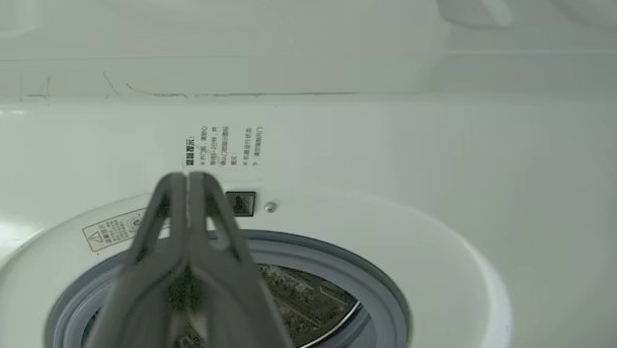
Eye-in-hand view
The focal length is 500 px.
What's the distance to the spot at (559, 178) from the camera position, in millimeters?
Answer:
Roughly 369 millimeters from the viewpoint.
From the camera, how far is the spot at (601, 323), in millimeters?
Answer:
The depth is 495 millimeters.
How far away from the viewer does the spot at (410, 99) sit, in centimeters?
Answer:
Maybe 30.8 centimeters.
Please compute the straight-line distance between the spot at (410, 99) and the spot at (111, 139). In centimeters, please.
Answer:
My estimate is 17.5 centimeters.
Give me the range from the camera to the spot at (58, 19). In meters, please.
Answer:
The depth is 0.337 meters.
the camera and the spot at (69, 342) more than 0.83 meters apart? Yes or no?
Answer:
No
